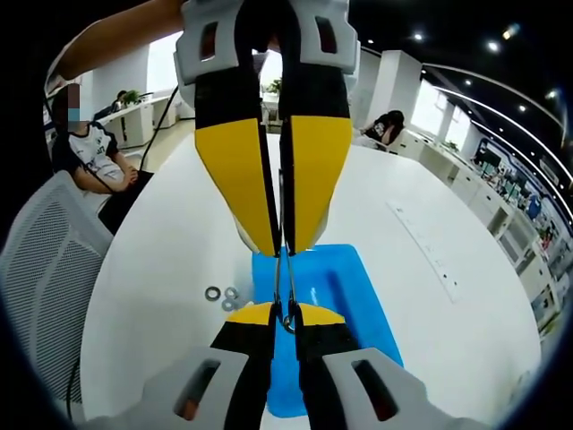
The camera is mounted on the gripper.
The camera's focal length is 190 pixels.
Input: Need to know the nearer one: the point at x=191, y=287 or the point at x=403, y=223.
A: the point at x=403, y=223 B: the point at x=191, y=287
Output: B: the point at x=191, y=287
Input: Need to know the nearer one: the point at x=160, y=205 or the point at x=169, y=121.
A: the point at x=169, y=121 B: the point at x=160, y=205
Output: B: the point at x=160, y=205
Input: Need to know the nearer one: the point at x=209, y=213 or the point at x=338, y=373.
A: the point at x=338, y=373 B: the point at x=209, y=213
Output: A: the point at x=338, y=373
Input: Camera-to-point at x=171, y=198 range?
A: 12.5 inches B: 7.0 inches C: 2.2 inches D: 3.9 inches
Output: A: 12.5 inches
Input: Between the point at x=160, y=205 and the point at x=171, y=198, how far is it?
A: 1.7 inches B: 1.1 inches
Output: B: 1.1 inches
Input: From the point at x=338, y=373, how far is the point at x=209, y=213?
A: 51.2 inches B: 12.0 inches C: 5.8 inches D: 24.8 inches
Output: B: 12.0 inches
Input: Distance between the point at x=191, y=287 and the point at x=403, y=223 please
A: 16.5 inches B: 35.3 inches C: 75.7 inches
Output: A: 16.5 inches
